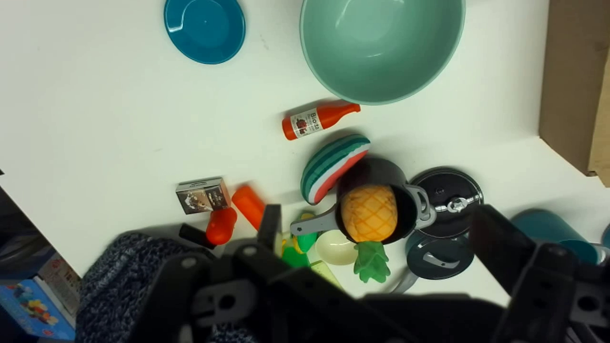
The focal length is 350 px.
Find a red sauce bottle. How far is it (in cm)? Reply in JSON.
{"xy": [329, 116], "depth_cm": 47.6}
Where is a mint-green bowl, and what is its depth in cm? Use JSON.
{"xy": [381, 52], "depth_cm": 43.6}
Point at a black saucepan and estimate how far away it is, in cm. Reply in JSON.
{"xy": [374, 171], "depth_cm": 49.7}
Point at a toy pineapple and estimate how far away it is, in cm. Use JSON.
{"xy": [369, 213], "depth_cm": 48.4}
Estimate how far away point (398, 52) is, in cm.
42.8
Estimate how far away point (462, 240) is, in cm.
58.4
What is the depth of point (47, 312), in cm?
100.7
